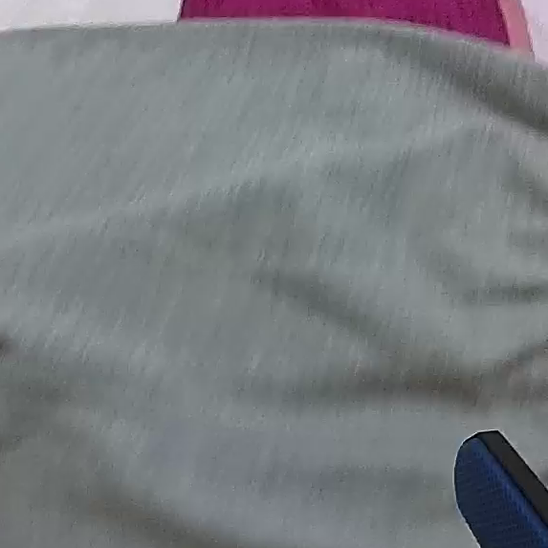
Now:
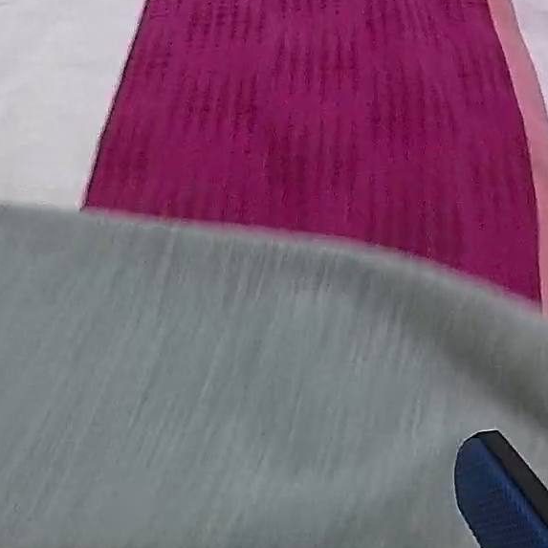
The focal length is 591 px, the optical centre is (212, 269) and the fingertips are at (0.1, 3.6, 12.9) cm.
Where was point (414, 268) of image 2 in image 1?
[423, 31]
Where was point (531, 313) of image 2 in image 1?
[510, 51]
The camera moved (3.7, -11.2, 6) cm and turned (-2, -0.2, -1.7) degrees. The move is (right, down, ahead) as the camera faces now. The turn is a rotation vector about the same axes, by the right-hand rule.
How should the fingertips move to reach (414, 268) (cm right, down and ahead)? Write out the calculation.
In image 1: (423, 31)
Lens distortion: too large to triangulate
Depth ≈ 17.8 cm
Right of the camera ≈ 6.4 cm
Down from the camera ≈ 0.0 cm
From the fingertips = (right, down, depth) - fingertips = (6.4, 0.0, 17.8) - (0.1, 3.6, 12.9) = (6.3, -3.6, 4.9) cm
Is that point where the fingertips would close? no
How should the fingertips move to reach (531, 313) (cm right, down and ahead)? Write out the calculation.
In image 1: (510, 51)
Lens distortion: too large to triangulate
Depth ≈ 16.1 cm
Right of the camera ≈ 9.7 cm
Down from the camera ≈ 1.3 cm
From the fingertips = (right, down, depth) - fingertips = (9.7, 1.3, 16.1) - (0.1, 3.6, 12.9) = (9.6, -2.3, 3.2) cm
Is that point where the fingertips would close? no
